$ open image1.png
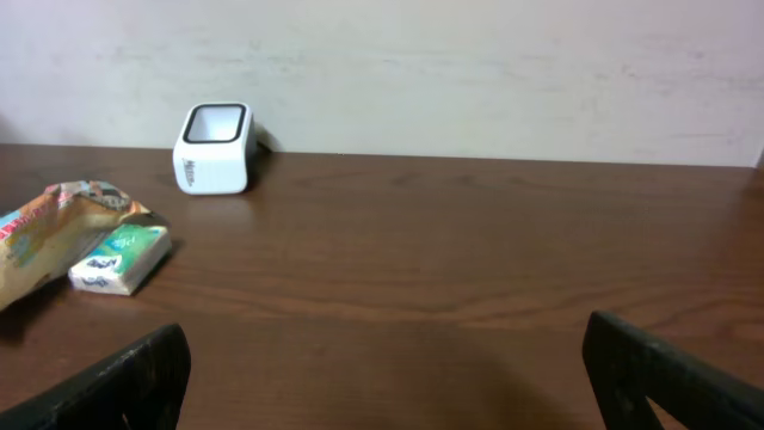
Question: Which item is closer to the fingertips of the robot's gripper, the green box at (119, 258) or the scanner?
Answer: the green box

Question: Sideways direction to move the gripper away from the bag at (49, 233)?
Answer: right

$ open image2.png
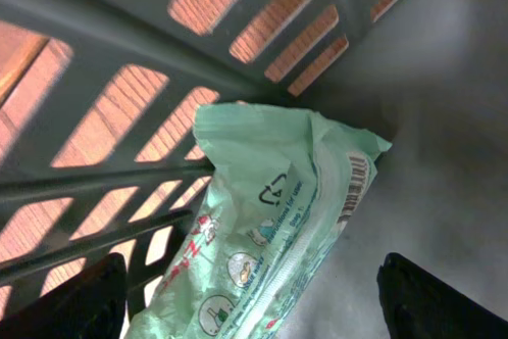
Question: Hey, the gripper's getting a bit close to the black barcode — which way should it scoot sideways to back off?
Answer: left

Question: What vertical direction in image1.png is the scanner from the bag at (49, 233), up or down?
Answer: up

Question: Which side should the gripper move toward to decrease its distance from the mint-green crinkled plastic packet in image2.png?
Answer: right

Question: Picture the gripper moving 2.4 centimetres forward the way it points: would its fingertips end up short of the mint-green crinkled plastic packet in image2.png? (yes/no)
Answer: no

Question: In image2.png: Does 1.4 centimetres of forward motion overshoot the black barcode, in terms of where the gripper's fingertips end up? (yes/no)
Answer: no

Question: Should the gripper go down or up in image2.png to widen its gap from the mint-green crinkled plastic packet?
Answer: down

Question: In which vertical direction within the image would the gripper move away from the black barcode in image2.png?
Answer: down

